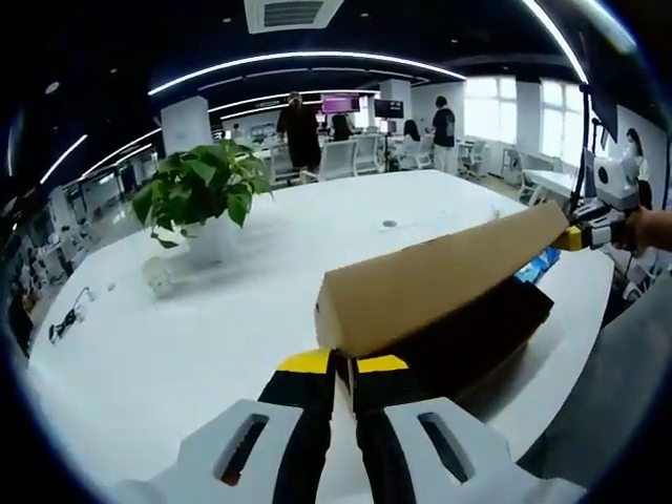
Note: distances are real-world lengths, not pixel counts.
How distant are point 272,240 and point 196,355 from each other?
366 millimetres

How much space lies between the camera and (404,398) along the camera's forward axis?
0.063 metres

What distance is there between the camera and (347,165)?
219.7 cm

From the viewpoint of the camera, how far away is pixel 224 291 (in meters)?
0.405

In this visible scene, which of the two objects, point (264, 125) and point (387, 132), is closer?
point (387, 132)

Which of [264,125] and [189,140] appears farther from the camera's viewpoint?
[264,125]

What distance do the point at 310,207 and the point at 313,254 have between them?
12.37 inches

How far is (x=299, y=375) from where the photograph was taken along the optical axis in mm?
81

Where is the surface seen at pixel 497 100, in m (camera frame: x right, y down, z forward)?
(3.618, -3.525, 3.380)

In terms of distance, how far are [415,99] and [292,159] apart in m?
5.514

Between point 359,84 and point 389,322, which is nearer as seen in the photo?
point 389,322

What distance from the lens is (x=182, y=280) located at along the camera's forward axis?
44.0 centimetres

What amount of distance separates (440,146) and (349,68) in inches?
138.03

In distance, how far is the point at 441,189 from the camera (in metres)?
0.892

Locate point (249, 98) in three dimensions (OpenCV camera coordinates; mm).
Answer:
(-2687, -4297, 4797)

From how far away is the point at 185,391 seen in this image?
0.211 meters

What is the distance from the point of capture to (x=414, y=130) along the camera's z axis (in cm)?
289.6

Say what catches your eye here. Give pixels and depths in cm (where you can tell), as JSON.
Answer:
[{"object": "brown cardboard shoe box", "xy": [478, 335]}, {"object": "potted green plant", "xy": [196, 190], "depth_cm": 36.1}, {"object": "white table", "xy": [211, 324], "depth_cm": 32.7}]
